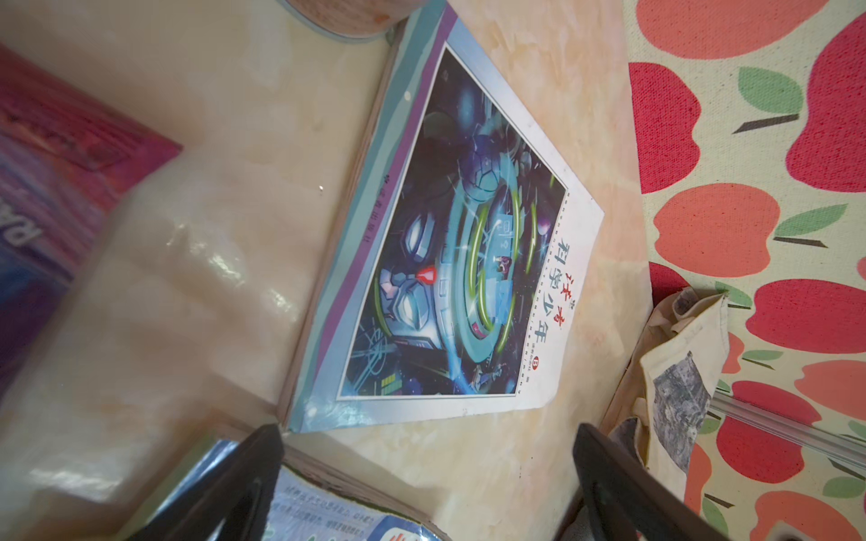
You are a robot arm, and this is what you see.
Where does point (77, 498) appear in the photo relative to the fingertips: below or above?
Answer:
Below.
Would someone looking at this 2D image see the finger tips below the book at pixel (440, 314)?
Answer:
Yes.
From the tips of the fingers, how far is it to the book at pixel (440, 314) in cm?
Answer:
8.4 centimeters.
